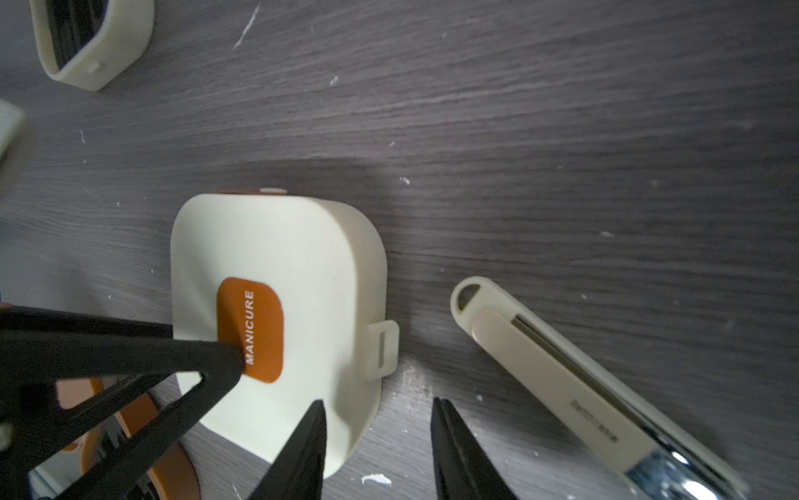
1. lateral delta fingertips to the cream nail clipper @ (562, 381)
Round it. Reply in plain English.
Maybe 5 centimetres to the right.
